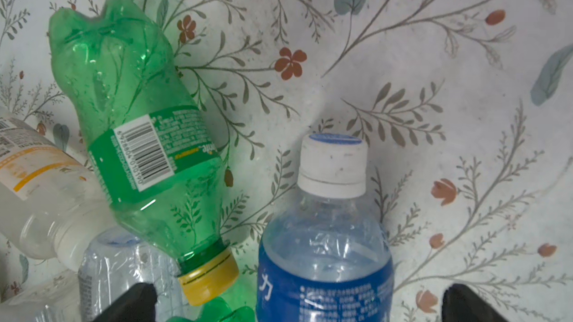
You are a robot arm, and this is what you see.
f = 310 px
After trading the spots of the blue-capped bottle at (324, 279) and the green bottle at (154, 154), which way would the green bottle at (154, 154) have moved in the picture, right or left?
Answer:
Right.
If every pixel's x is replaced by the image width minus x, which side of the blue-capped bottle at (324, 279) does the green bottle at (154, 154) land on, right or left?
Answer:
Right.
